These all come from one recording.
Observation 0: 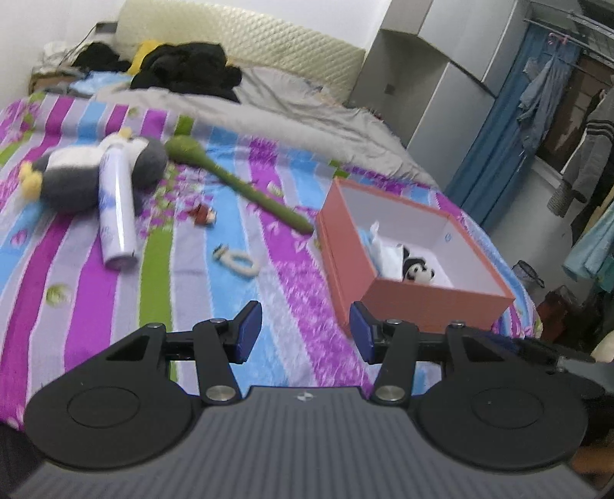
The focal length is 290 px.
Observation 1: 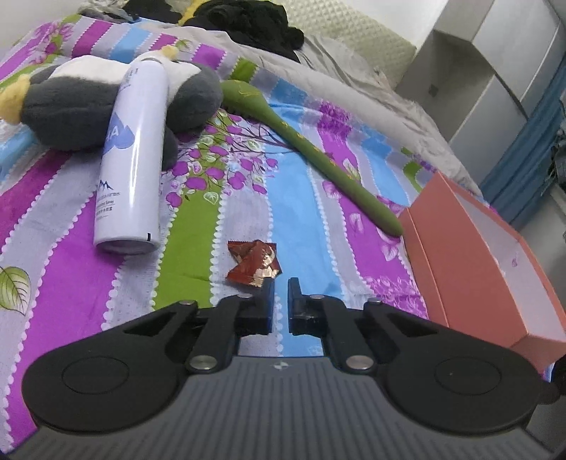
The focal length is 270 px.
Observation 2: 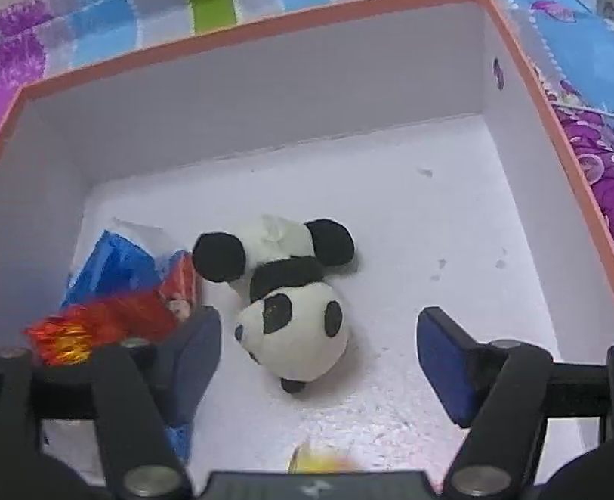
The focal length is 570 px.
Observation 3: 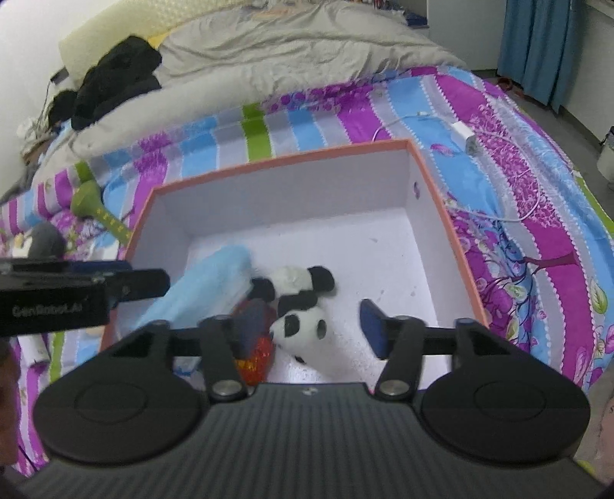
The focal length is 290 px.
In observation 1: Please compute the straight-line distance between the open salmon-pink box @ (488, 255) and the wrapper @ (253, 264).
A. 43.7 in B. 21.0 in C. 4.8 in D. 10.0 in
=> D
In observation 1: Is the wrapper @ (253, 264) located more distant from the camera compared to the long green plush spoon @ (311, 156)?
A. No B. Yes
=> A
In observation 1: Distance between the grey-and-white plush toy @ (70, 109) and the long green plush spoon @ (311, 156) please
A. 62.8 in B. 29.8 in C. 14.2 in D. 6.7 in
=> C
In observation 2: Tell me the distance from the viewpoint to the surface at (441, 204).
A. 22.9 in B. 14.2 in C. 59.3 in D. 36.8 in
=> B
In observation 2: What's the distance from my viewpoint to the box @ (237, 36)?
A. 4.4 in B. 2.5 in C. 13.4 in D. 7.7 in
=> C
